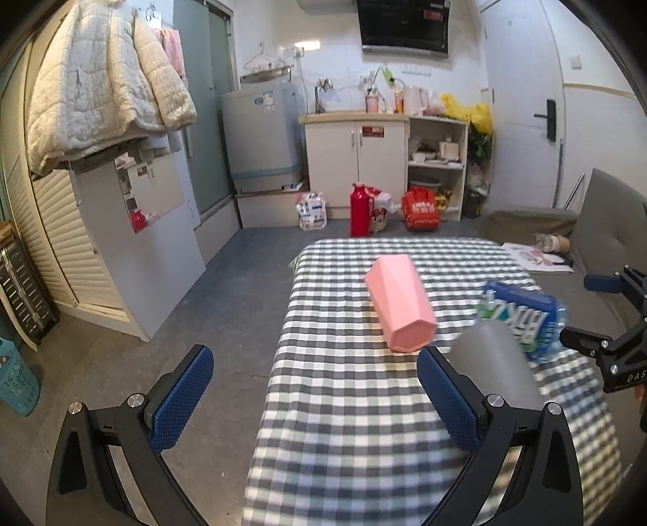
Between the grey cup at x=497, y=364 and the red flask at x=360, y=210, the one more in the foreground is the grey cup.
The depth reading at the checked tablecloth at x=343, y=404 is 19.4 cm.
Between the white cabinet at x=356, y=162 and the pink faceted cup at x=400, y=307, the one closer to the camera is the pink faceted cup.
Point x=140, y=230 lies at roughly 87.4 cm from the camera.
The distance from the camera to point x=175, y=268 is 113.6 cm.
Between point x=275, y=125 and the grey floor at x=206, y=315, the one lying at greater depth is point x=275, y=125.
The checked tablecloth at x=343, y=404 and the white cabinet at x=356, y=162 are 167.0 cm apart.
